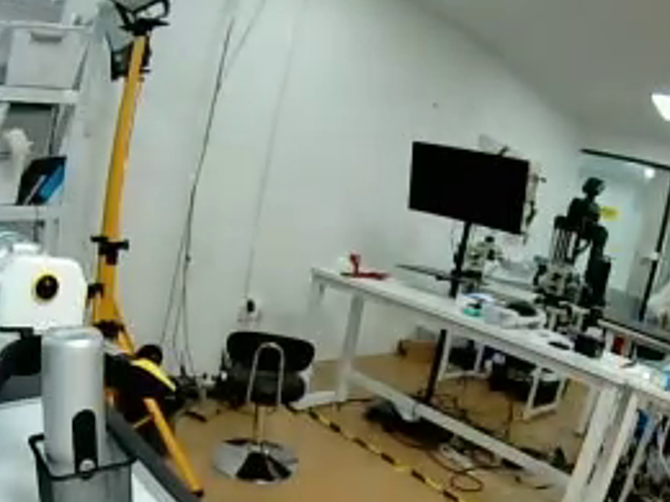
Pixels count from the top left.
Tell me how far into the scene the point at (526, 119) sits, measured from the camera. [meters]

4.76

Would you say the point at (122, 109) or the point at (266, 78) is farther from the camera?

point at (266, 78)

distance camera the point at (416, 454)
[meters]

2.41

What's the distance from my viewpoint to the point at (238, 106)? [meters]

2.87

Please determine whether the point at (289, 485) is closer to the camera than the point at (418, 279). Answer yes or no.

Yes.

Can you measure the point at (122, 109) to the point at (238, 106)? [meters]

1.13

